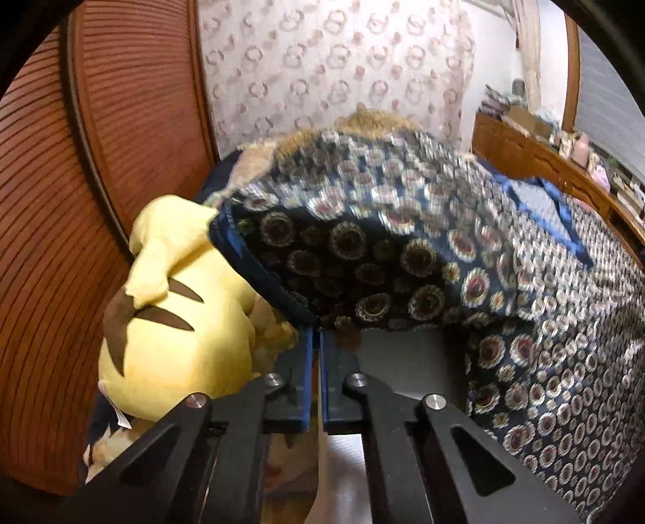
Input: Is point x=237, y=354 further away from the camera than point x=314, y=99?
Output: No.
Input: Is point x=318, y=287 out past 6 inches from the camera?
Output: No.
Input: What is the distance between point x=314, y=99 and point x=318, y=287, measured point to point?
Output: 74.8 inches.
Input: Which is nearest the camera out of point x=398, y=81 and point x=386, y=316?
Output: Point x=386, y=316.
